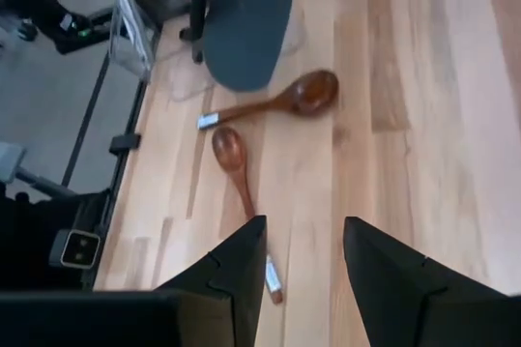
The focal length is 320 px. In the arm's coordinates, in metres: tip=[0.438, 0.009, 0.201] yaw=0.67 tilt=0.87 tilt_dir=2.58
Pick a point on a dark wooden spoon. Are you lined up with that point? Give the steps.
Dark wooden spoon: pixel (305, 100)
Going straight down, the gripper lands at: (374, 288)
Gap right in the picture ≈ -0.048 m
Gap up in the picture ≈ 0.209 m
Picture right, in the arm's axes = (cos(yaw), sin(yaw)) = (cos(0.67), sin(0.67)) = (0.784, 0.621)
Picture up, in the arm's axes = (-sin(yaw), cos(yaw)) = (-0.621, 0.784)
Move = gap right × picture right + gap up × picture up = -0.048 × (0.784, 0.621) + 0.209 × (-0.621, 0.784) = (-0.167, 0.134) m
New position = tip + move = (0.438, 0.009) + (-0.167, 0.134) = (0.271, 0.143) m
Distance to move = √((-0.167)² + 0.134²) = 0.214 m
Lined up (within 0.02 m)? 0.214 ≥ 0.02, so no
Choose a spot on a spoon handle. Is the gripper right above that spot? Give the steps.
Spoon handle: pixel (213, 119)
Going straight down, the gripper lands at: (374, 288)
Gap right in the picture ≈ -0.181 m
Gap up in the picture ≈ 0.222 m
Picture right, in the arm's axes = (cos(yaw), sin(yaw)) = (cos(0.67), sin(0.67)) = (0.784, 0.621)
Picture up, in the arm's axes = (-sin(yaw), cos(yaw)) = (-0.621, 0.784)
Move = gap right × picture right + gap up × picture up = -0.181 × (0.784, 0.621) + 0.222 × (-0.621, 0.784) = (-0.280, 0.062) m
New position = tip + move = (0.438, 0.009) + (-0.280, 0.062) = (0.158, 0.071) m
Distance to move = √((-0.280)² + 0.062²) = 0.287 m
Lined up (within 0.02 m)? 0.287 ≥ 0.02, so no
